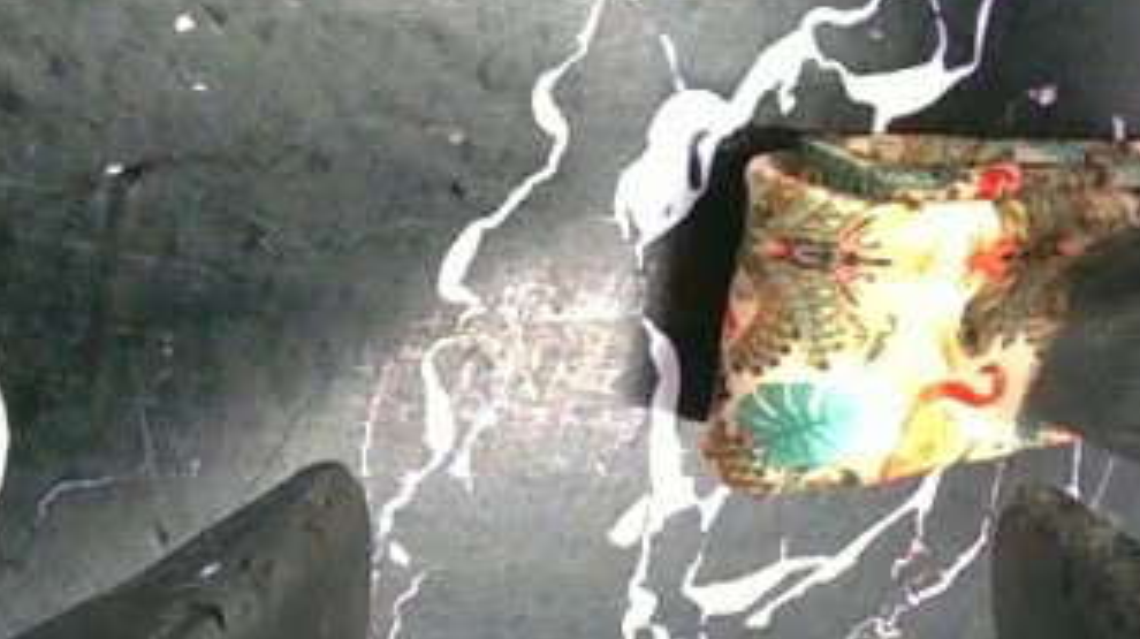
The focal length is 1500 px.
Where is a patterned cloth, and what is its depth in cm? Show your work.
Pixel: (913, 233)
Opposite edges: (1005, 143), (1005, 454)
Size in the image = 454 - 143 = 311 px
Actual size ~ 4.0 cm
Distance from the camera = focal length * actual size / size in the image = 1500 * 4.0 / 311 = 19.3 cm
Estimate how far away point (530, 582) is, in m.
0.200
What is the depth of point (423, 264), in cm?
17.9
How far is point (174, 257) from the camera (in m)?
0.166
